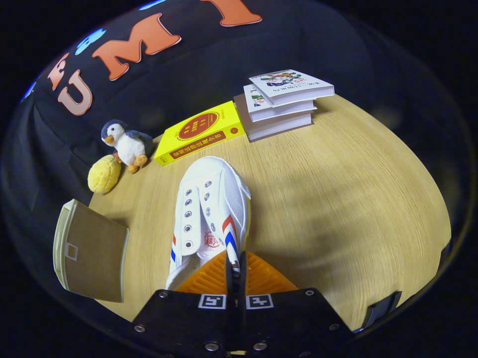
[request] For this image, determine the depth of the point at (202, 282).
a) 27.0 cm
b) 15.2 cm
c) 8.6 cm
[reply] c
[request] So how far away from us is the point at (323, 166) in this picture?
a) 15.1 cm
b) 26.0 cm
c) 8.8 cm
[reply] b
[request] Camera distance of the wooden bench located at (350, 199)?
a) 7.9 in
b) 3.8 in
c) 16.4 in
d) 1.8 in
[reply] a
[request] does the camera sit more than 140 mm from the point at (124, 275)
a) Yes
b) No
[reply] a
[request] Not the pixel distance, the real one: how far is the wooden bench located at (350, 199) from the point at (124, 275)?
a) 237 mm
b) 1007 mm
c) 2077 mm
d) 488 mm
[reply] d
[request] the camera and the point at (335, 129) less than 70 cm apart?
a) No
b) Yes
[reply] b
